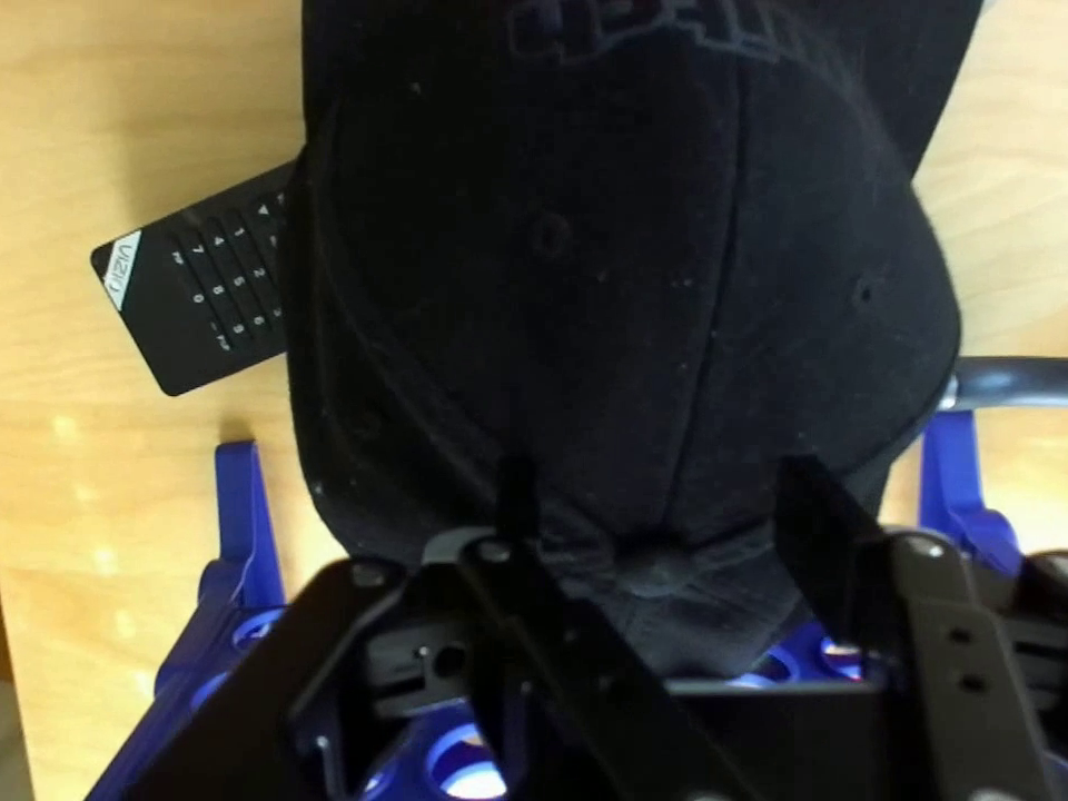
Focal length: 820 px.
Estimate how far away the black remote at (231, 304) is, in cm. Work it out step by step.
True size ≈ 5.5 cm
Edge pixels: (188, 206), (257, 362)
Apparent size = √((257 − 188)² + (362 − 206)²) = 171 px
Depth = focal length × true size / apparent size = 820 × 5.5 / 171 = 26.4 cm
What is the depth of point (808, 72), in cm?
16.4
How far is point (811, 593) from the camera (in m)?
0.15
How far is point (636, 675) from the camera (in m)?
0.09
